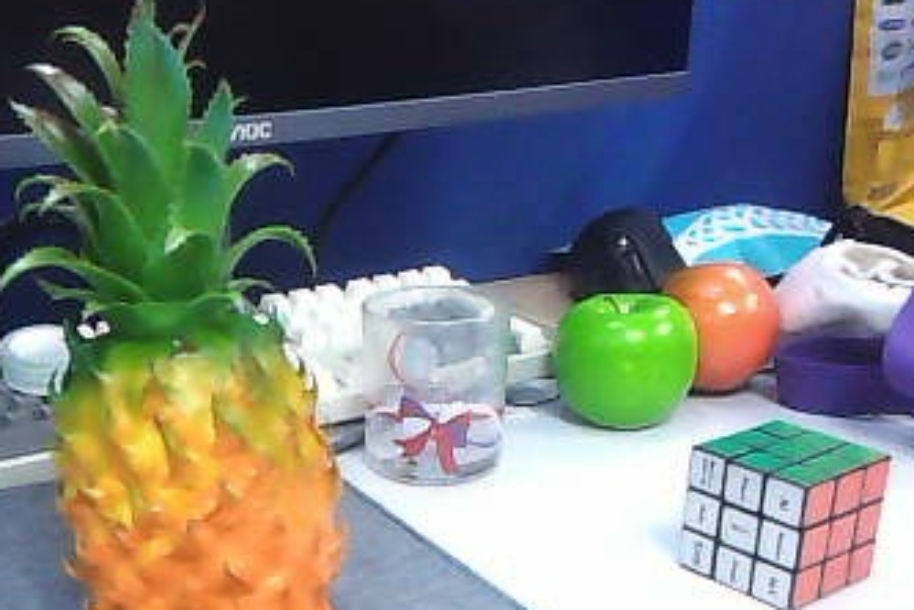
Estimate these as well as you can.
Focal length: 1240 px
> Turn the picture a full 360 degrees. Is the green apple at (627, 344) now to the left or right of the cube at (780, 523)?
left
> In an upside-down mirrored copy of this picture, flipped only top to bottom, which half holds the green apple at (627, 344): right or left?
right
> Which of the green apple at (627, 344) or the cube at (780, 523) survives longer if the picture is cropped downward from its top?
the cube
